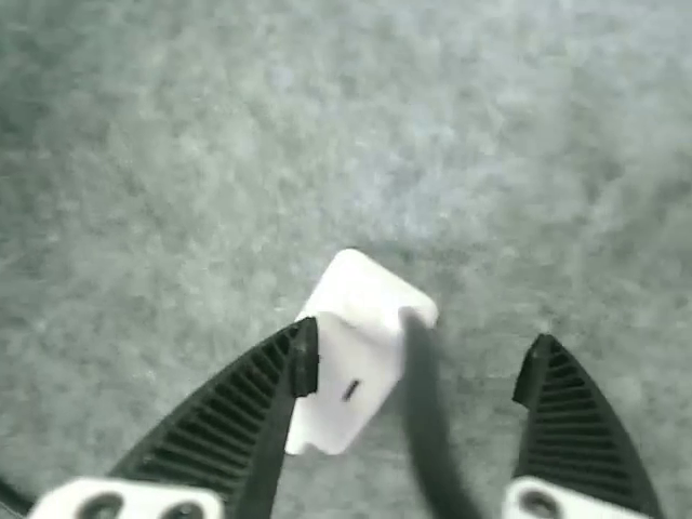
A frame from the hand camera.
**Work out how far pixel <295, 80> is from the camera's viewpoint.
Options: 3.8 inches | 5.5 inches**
5.5 inches

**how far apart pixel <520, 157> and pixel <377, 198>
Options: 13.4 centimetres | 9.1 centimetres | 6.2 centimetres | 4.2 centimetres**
4.2 centimetres

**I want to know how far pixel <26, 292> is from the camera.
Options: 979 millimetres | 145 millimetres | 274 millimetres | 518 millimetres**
145 millimetres

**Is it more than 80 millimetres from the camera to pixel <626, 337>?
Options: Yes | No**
Yes

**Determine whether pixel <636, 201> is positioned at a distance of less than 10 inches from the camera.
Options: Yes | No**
Yes

